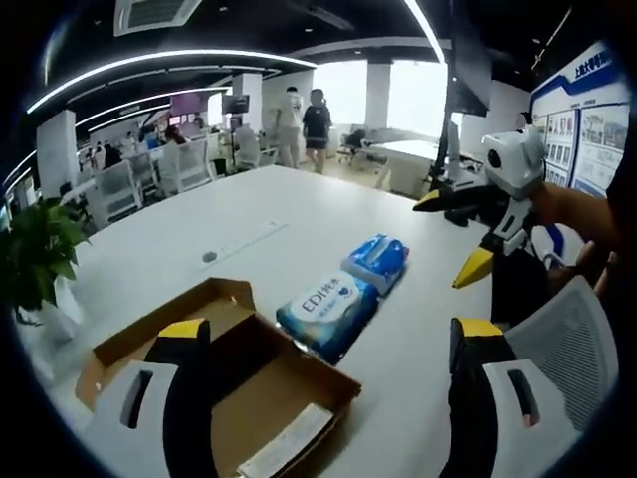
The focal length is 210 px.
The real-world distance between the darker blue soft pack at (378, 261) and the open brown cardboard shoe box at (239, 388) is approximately 0.32m.
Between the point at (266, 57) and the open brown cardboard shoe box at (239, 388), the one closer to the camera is the open brown cardboard shoe box at (239, 388).
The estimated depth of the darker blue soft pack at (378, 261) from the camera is 0.38m.
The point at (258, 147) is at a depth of 2.71m.
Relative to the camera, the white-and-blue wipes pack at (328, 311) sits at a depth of 0.27m.
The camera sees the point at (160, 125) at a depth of 3.95m.
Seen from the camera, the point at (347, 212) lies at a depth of 0.68m.
